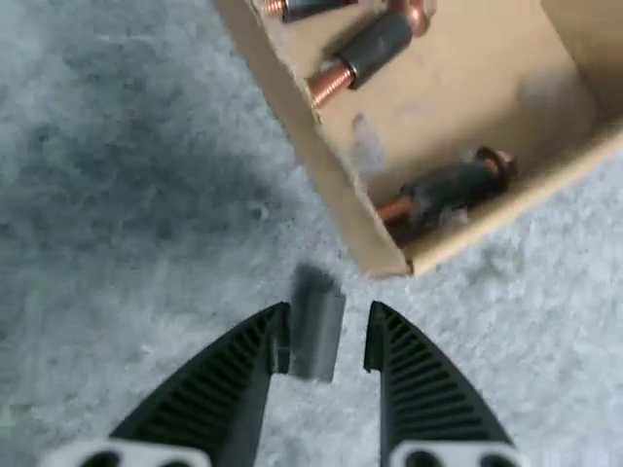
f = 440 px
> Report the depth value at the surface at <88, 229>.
17 centimeters
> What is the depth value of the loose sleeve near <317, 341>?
17 centimeters
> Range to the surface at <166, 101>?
18 centimeters
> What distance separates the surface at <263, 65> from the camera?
17 centimeters
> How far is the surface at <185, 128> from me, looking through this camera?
18 centimeters
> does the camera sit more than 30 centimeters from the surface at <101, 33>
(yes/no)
no
